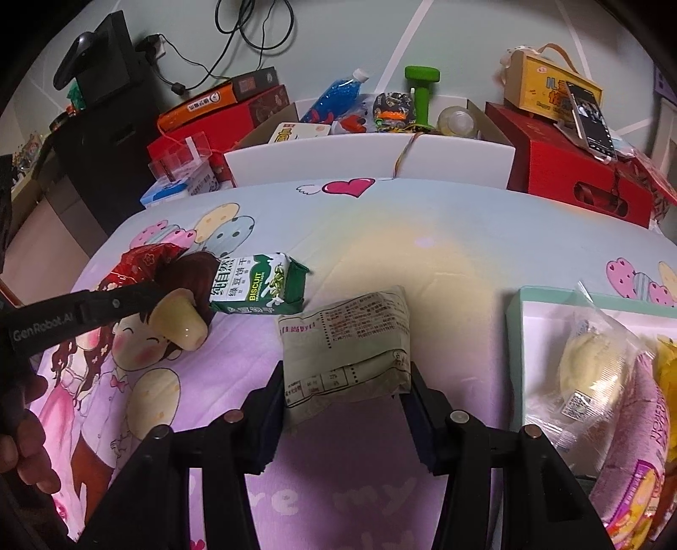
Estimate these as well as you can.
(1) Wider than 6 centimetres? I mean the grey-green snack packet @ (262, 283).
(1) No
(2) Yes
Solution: 1
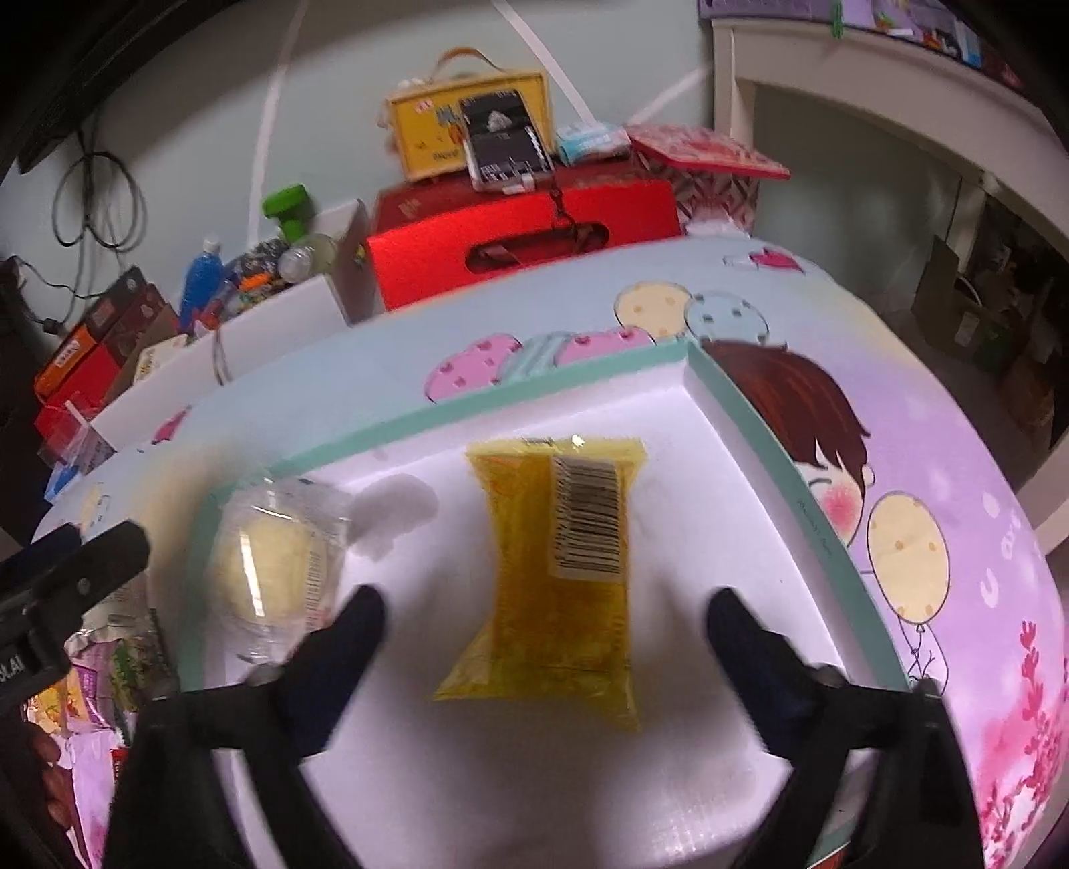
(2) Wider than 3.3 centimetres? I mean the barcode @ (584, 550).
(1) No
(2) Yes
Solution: 1
